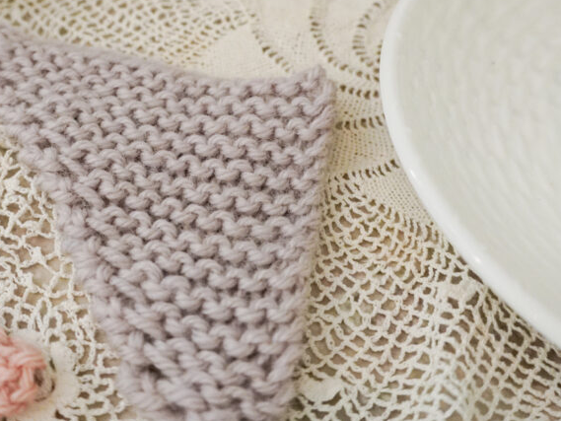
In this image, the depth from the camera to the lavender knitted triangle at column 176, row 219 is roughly 0.284 metres.
